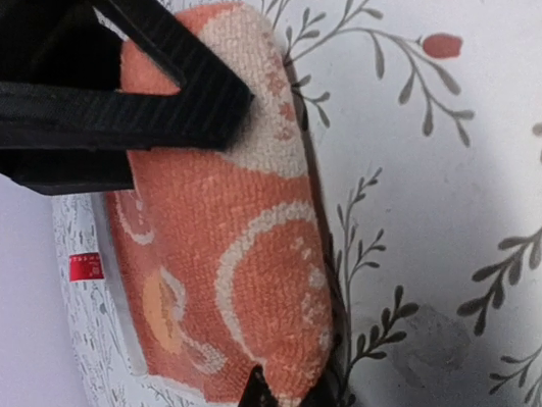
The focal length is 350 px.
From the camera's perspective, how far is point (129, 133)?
2.63 inches

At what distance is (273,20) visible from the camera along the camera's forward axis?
0.113 metres

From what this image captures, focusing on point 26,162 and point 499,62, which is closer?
point 499,62

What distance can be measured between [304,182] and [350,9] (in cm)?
5.4

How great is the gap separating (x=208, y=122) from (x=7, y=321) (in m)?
0.584

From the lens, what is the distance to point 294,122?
3.26 inches

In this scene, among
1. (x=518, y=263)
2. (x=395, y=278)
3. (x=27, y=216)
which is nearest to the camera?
(x=518, y=263)

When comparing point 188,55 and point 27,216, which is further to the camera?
point 27,216

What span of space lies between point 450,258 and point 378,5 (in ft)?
0.227

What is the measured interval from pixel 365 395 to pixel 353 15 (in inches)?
4.35

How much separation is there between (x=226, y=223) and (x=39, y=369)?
577 mm

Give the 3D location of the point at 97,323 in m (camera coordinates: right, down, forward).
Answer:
(-0.178, 0.122, 0.312)

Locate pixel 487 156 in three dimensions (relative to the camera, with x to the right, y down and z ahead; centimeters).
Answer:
(4.7, -1.0, 6.5)

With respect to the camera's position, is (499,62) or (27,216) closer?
(499,62)

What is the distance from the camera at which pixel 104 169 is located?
0.105m

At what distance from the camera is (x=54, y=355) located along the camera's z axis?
0.461 meters

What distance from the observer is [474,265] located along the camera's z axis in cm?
6.8

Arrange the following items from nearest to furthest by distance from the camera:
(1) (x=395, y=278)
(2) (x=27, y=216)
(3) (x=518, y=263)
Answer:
(3) (x=518, y=263) → (1) (x=395, y=278) → (2) (x=27, y=216)

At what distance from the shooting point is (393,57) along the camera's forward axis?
0.264ft

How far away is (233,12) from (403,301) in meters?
0.085

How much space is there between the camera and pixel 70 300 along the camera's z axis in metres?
0.427

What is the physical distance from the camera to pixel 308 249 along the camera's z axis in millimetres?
79

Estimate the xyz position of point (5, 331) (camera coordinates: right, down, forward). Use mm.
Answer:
(-428, 202, 422)
